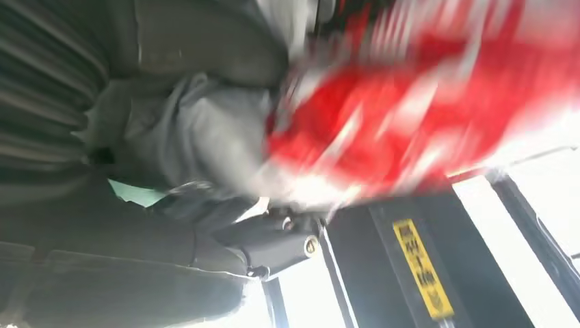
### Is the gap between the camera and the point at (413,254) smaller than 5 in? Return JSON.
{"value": false}

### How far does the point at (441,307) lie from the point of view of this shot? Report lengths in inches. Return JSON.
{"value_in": 10.8}

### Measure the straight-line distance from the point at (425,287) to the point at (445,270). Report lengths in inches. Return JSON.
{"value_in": 1.0}

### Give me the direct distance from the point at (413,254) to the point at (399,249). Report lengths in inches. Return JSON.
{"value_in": 0.5}

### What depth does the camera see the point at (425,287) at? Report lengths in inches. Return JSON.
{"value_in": 11.3}

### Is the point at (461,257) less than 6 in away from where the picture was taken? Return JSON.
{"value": false}

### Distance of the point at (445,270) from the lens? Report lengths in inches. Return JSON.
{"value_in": 11.4}

